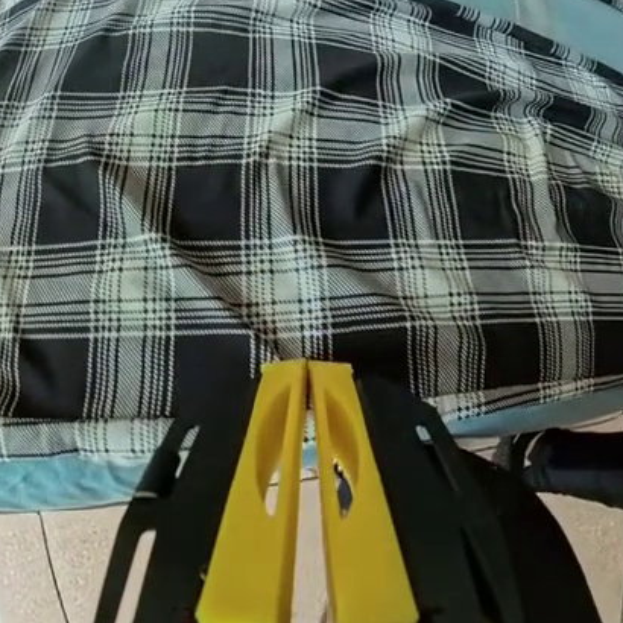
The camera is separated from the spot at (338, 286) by 24.6 centimetres.
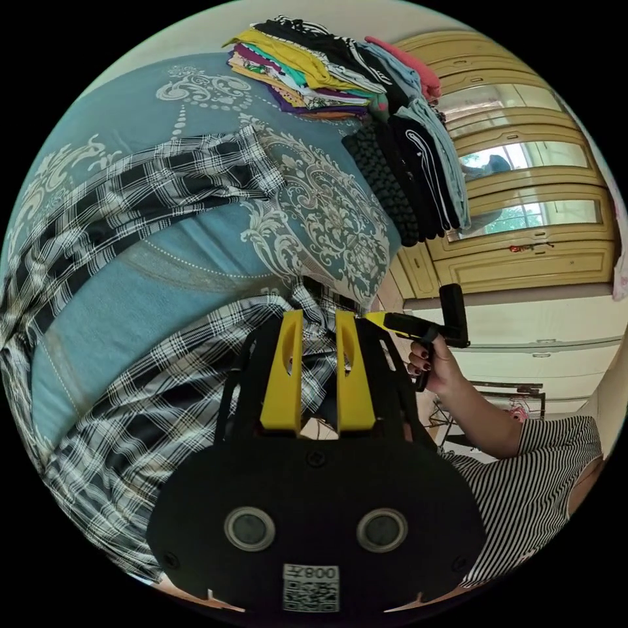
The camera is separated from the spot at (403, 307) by 206.0 centimetres.
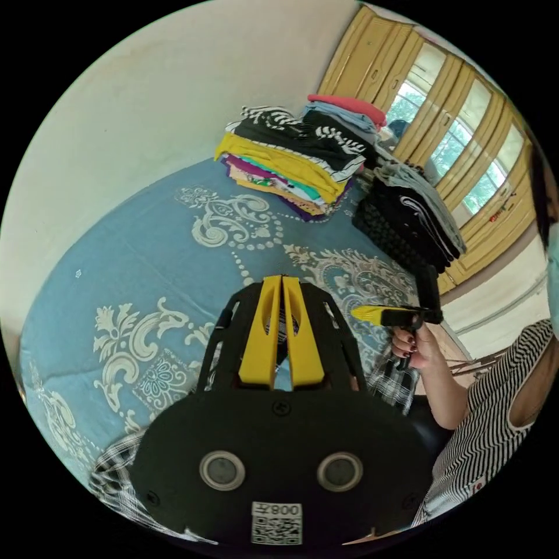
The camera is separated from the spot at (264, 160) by 42.2 centimetres.
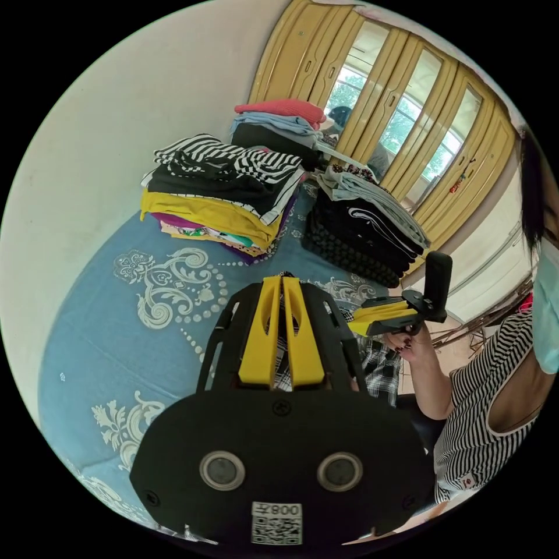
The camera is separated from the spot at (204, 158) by 37.9 centimetres.
